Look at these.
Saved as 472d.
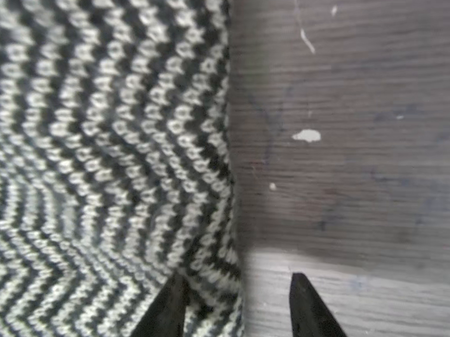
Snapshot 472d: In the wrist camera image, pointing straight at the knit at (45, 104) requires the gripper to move up.
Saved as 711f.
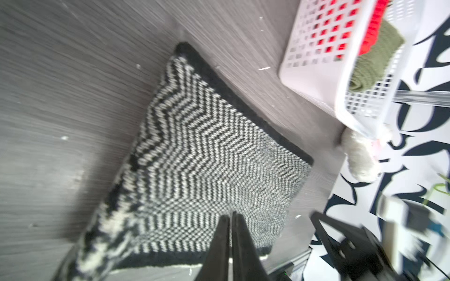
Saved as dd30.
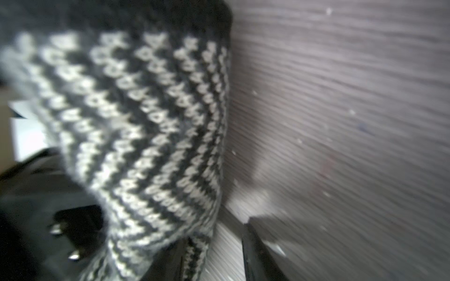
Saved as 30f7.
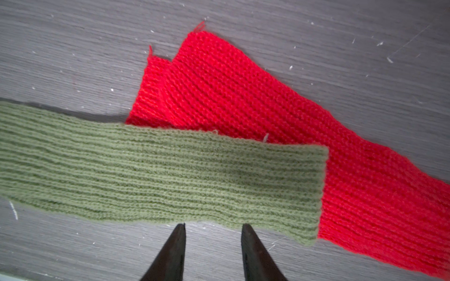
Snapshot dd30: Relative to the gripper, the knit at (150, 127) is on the left.
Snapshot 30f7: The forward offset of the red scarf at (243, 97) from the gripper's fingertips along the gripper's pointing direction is 3.3 inches.
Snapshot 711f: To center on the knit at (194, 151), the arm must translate left.
